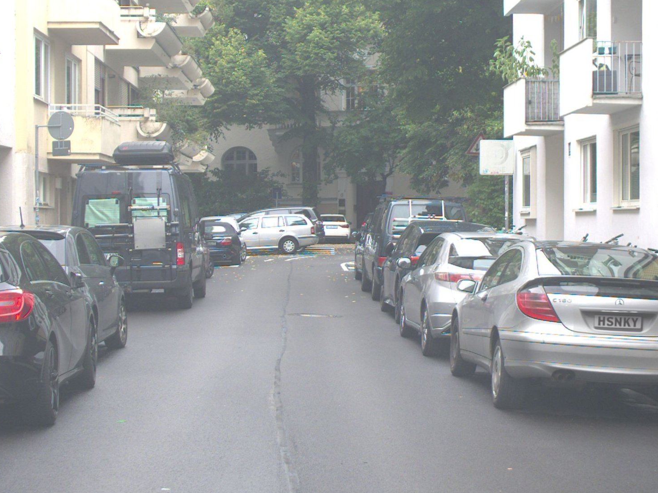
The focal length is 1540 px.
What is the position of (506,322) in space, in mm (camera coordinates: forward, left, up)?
(12484, -1430, -610)

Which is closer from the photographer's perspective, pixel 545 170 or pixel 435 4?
pixel 545 170

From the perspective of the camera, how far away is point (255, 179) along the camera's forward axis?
7752 centimetres

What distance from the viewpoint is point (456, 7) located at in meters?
41.5

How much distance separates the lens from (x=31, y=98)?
31539mm

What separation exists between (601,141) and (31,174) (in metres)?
11.5

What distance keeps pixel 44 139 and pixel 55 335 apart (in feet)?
71.8

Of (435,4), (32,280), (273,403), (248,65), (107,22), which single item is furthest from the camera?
(248,65)

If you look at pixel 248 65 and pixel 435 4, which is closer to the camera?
pixel 435 4

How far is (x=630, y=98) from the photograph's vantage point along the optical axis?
24.3m

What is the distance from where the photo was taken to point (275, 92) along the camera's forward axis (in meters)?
69.5

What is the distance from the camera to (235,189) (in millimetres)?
77961

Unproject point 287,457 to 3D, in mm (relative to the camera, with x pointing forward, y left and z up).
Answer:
(9897, 269, -1343)

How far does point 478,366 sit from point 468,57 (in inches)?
1229

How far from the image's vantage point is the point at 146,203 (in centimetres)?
2529

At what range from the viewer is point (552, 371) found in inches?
483

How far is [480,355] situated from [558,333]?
110 inches

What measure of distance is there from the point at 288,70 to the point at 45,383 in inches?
2446

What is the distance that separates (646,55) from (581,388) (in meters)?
15.3

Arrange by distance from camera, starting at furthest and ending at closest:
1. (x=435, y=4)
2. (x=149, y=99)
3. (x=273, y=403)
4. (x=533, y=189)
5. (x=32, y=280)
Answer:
(x=149, y=99), (x=435, y=4), (x=533, y=189), (x=273, y=403), (x=32, y=280)

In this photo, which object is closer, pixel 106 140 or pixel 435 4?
pixel 106 140

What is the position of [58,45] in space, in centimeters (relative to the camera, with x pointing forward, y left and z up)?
(3418, 604, 445)

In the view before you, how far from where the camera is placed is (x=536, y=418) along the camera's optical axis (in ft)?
40.8
